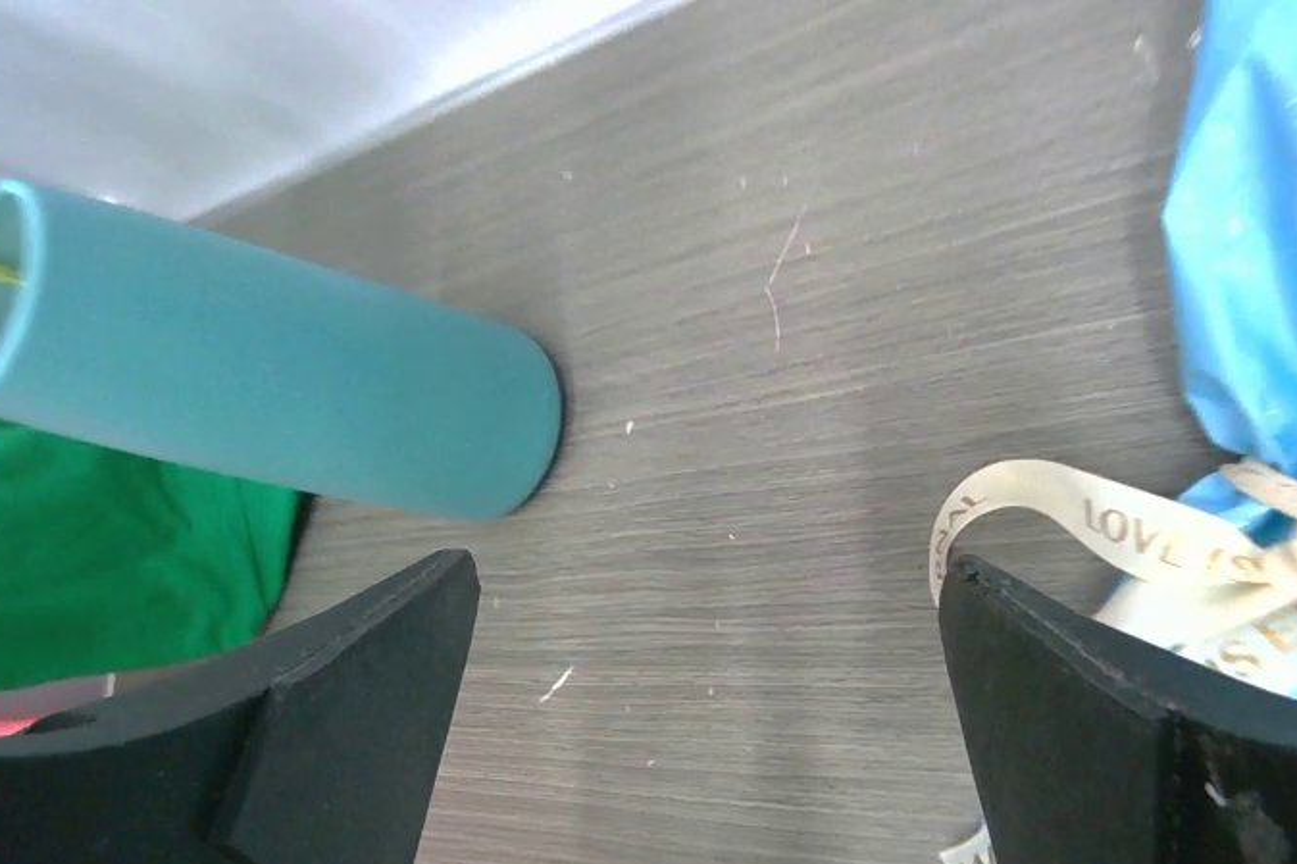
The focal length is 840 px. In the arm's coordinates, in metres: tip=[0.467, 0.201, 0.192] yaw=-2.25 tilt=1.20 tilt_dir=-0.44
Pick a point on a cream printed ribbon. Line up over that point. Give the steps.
Cream printed ribbon: at (1286, 605)
Going straight down, the gripper lands at: (961, 629)
Error right in the picture ≈ 0.094 m
Error up in the picture ≈ -0.001 m
Picture right, in the arm's axes = (cos(yaw), sin(yaw)) = (cos(-2.25), sin(-2.25)) = (-0.628, -0.778)
Picture up, in the arm's axes = (-sin(yaw), cos(yaw)) = (0.778, -0.628)
Move = error right × picture right + error up × picture up = 0.094 × (-0.628, -0.778) + (-0.001) × (0.778, -0.628) = (-0.060, -0.073) m
New position = tip + move = (0.467, 0.201) + (-0.060, -0.073) = (0.407, 0.128) m
Distance to move = √((-0.060)² + (-0.073)²) = 0.094 m
Already lined up (within 0.02 m)? 0.094 ≥ 0.02, so no
